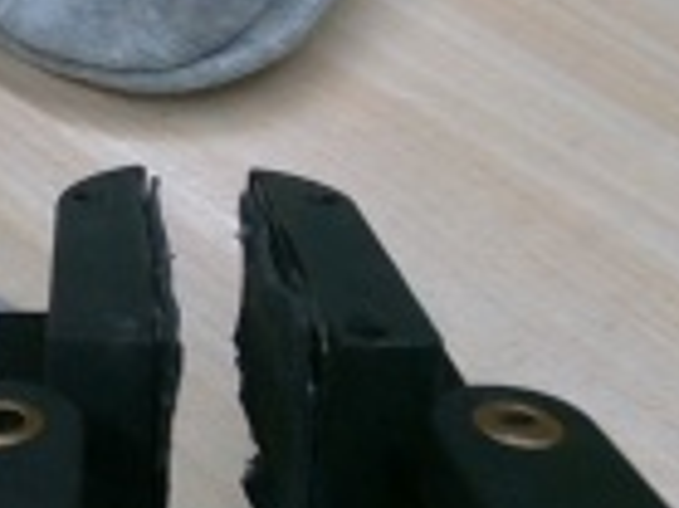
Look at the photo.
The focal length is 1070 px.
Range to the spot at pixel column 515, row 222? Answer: The picture puts the spot at pixel column 515, row 222 at a depth of 16.5 centimeters.
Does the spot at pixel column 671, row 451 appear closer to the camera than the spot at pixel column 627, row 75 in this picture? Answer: Yes.
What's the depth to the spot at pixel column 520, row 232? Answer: The estimated depth of the spot at pixel column 520, row 232 from the camera is 16.4 centimeters.
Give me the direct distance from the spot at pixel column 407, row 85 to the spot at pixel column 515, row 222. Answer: Measured point to point, the spot at pixel column 407, row 85 and the spot at pixel column 515, row 222 are 2.8 centimeters apart.
